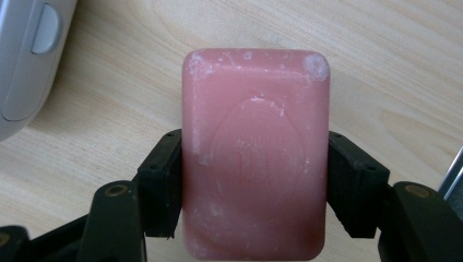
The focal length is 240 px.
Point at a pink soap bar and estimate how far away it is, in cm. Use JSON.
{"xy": [256, 90], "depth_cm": 7.7}
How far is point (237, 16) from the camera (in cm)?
13.9
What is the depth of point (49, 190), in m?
0.145
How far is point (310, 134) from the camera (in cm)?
7.7
